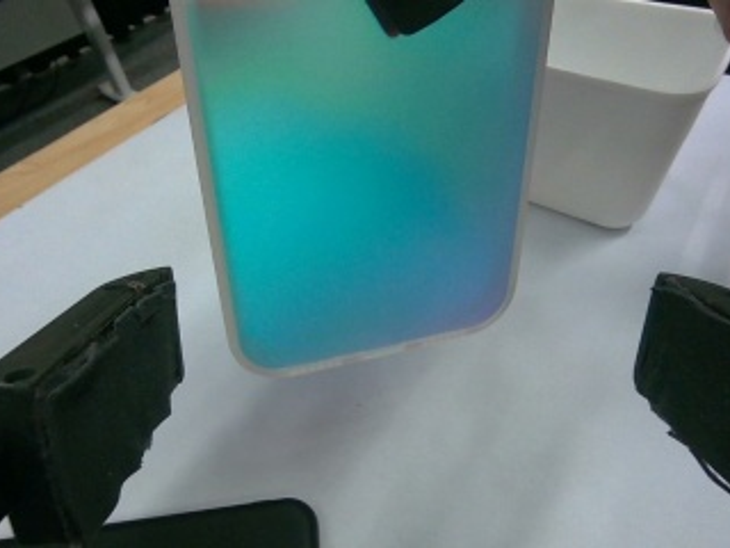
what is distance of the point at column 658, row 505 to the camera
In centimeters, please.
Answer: Approx. 19.9 cm
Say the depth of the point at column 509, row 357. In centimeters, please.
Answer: Approx. 25.0 cm
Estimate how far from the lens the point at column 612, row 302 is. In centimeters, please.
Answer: Approx. 26.8 cm
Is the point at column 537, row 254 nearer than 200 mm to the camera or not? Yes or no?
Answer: No
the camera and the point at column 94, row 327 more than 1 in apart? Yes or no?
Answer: Yes
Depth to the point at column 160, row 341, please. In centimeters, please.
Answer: Approx. 8.7 cm
